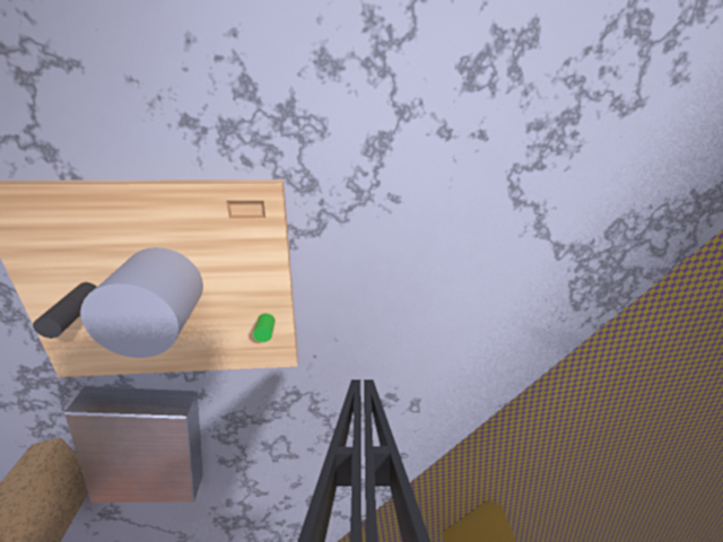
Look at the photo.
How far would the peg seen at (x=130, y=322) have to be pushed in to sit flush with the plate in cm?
3.4 centimetres

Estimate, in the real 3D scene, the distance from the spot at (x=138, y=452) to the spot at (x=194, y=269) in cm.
12.5 centimetres

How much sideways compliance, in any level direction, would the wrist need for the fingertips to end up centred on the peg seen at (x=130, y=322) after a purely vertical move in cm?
9.0 centimetres

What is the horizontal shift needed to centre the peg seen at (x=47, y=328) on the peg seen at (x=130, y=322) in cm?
3.6 centimetres

